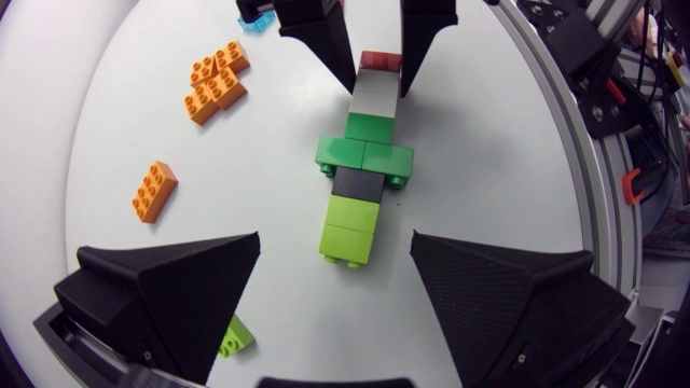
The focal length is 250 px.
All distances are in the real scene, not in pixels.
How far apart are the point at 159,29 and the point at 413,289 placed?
57.2cm

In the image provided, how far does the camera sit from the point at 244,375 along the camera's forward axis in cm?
16.3

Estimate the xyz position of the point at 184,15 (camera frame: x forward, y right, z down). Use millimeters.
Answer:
(310, -268, -289)

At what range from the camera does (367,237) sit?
14.3 centimetres

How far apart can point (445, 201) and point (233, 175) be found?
178 millimetres

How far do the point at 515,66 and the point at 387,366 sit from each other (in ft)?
0.97

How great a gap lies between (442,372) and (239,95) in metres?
0.31

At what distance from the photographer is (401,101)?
191 mm

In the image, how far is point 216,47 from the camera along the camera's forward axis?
257mm

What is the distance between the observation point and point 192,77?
224 mm

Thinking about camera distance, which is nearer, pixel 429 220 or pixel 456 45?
pixel 429 220

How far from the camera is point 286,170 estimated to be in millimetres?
197

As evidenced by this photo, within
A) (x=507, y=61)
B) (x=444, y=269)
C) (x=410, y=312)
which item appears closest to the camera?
(x=444, y=269)

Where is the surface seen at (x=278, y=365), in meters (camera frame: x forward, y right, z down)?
(0.161, -0.047, 0.164)

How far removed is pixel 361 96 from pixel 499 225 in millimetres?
143

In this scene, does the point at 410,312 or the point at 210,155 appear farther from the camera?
the point at 210,155

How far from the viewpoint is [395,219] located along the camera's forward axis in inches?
6.77

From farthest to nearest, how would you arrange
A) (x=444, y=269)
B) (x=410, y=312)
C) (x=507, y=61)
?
(x=507, y=61)
(x=410, y=312)
(x=444, y=269)

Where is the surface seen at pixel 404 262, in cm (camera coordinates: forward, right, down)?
(16.4, 5.1, 6.2)

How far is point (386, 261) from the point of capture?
166mm

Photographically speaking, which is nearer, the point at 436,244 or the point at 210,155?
the point at 436,244

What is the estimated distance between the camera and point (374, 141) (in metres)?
0.15

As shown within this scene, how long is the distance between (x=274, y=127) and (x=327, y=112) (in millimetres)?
49
